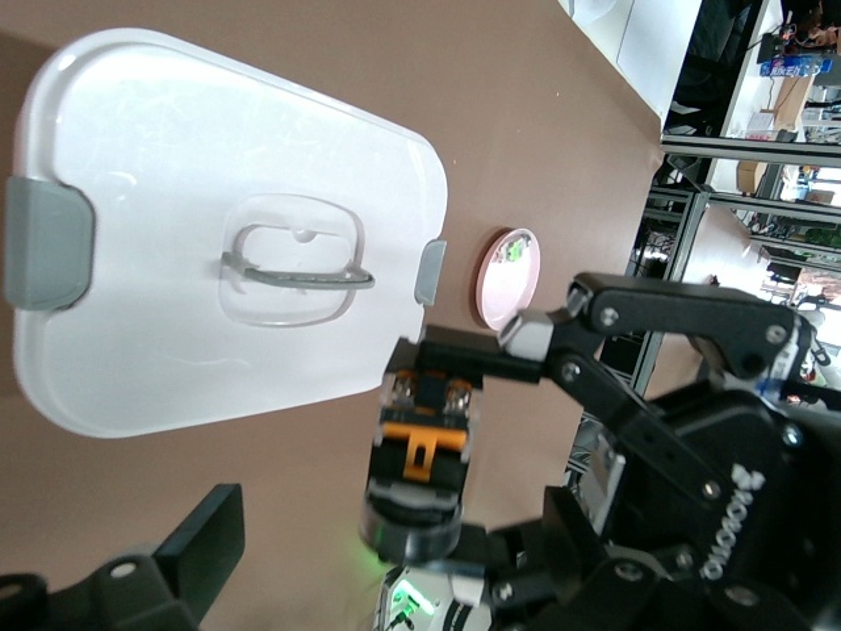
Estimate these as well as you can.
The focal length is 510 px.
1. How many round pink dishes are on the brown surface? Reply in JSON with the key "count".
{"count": 1}
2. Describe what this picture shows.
A sideways view of a brown tabletop holding a white container with grey clips and a small pink dish, with black robot parts in front and a cluttered room behind.
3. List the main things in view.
White lidded container, pink dish, black robot arm parts, brown tabletop, metal frame
4. Sideways move to line up with the spot near [418, 454], please.
Right by 0.8 cm.
